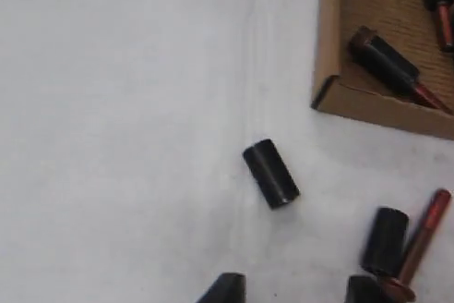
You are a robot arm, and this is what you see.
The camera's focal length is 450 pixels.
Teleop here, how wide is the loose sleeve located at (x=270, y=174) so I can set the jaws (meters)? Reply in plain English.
The loose sleeve located at (x=270, y=174) measures 0.018 meters across.
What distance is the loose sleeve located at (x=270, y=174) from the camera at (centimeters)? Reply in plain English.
The loose sleeve located at (x=270, y=174) is at a depth of 23.6 centimeters.
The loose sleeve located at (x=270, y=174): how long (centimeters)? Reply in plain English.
The object referred to as the loose sleeve located at (x=270, y=174) is roughly 3.6 centimeters long.
